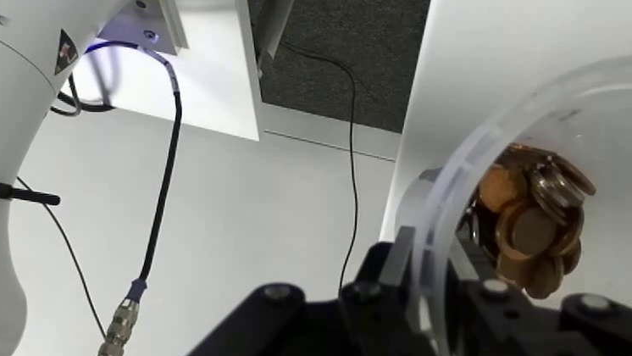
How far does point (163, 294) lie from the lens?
187.5 centimetres

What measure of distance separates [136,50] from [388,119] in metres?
1.508

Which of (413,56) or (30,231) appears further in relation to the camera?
(30,231)

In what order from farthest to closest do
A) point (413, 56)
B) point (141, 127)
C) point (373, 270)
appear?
point (141, 127) → point (413, 56) → point (373, 270)

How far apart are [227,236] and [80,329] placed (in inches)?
21.59

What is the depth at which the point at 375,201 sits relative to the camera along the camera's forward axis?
210.0 centimetres

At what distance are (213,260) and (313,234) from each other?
354 millimetres

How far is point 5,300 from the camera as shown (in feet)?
1.449

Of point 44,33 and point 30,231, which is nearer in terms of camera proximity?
point 44,33

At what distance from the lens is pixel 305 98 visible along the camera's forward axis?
2.152 m

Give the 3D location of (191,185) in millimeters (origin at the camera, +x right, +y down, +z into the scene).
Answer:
(-445, 26, 2057)

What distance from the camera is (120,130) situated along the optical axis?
213.1cm

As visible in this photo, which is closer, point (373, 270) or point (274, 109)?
point (373, 270)

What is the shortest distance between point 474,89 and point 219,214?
5.691 ft

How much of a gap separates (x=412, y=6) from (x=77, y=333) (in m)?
1.402

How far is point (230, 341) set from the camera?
11.0cm

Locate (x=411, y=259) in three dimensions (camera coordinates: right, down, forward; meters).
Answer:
(0.025, 0.021, 0.152)

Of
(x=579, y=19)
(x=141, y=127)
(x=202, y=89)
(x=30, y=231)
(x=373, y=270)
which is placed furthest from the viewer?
(x=141, y=127)

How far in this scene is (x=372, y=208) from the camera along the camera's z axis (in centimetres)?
208.7

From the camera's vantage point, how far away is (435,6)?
298 mm

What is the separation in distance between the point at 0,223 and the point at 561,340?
46.0 cm

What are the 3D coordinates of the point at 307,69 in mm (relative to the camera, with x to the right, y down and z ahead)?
(-28, -368, 1971)

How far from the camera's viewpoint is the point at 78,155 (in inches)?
81.28
